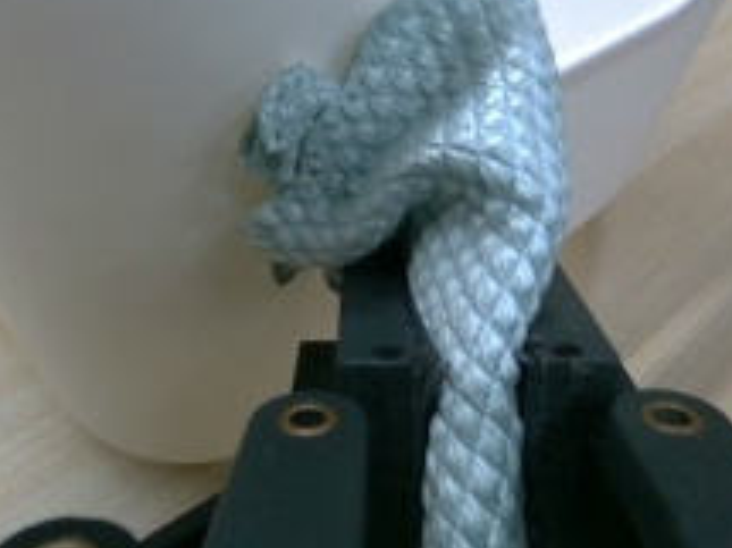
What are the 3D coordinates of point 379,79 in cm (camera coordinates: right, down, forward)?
(0.2, -2.2, 8.5)

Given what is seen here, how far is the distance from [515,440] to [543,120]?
36 mm

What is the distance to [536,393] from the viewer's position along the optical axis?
0.078 metres

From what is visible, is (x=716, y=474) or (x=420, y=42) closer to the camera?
(x=716, y=474)

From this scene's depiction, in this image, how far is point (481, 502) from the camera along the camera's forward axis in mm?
77

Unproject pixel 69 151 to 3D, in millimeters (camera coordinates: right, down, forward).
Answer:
(-37, -15, 93)

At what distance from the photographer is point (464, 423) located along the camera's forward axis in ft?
0.259

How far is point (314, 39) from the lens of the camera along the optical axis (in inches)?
3.23

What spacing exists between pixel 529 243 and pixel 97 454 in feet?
0.397

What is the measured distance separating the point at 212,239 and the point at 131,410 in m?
0.048

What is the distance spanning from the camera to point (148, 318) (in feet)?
0.332

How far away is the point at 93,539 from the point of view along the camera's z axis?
62mm

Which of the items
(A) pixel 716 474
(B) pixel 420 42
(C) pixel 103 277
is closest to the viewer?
(A) pixel 716 474

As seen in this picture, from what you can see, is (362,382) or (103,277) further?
(103,277)

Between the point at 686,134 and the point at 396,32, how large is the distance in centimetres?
19.4

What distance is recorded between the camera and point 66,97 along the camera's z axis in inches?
3.42

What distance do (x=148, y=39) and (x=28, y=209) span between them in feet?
0.129

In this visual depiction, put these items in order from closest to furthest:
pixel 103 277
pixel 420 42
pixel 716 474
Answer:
1. pixel 716 474
2. pixel 420 42
3. pixel 103 277

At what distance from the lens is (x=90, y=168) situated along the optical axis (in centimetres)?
9.5

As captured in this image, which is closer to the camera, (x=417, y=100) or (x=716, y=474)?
(x=716, y=474)

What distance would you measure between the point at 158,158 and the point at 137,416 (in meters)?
0.064

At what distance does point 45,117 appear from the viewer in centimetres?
8.8

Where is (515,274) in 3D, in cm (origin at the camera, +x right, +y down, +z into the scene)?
(1.7, 0.0, 8.4)
